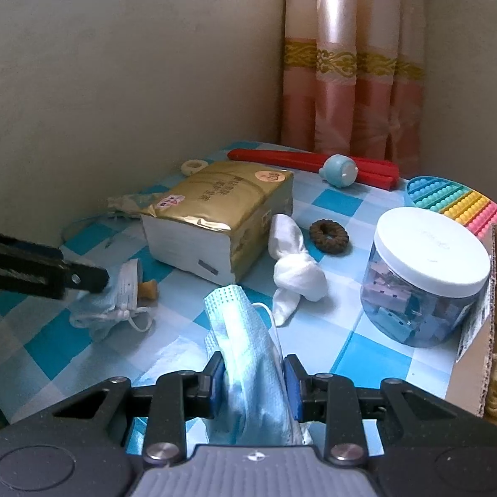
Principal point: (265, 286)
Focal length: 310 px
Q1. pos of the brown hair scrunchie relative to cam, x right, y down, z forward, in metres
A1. (0.073, -0.054, 0.318)

